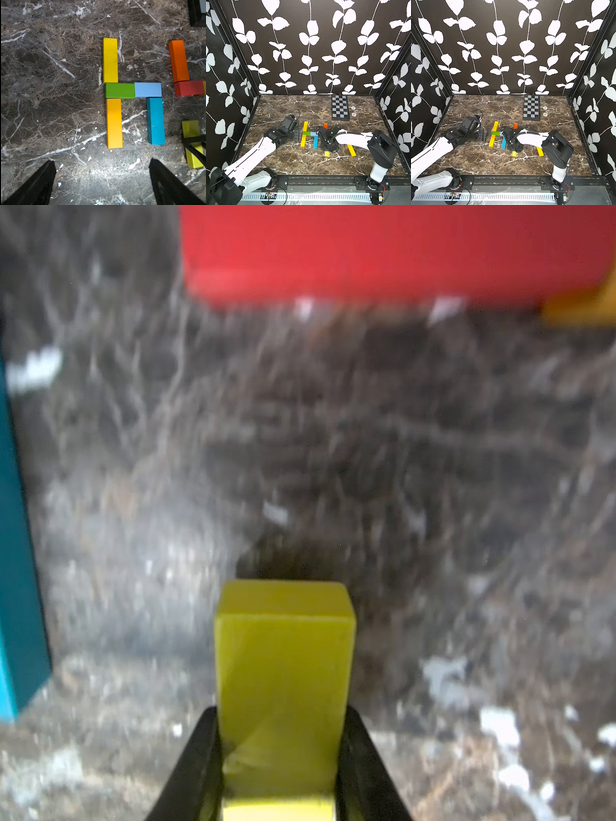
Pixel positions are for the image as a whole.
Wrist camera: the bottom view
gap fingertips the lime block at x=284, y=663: 1.4 in
